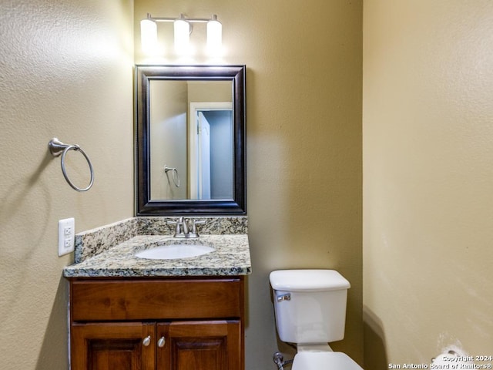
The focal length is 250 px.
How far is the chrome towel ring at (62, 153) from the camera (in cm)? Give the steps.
Opposite edges: (55, 137), (86, 191)
Actual size: about 20.6 cm
Size in the image = sqrt((86 - 55)^2 + (191 - 137)^2) = 62 px
Distance from the camera = focal length * actual size / size in the image = 250 * 20.6 / 62 = 83.1 cm
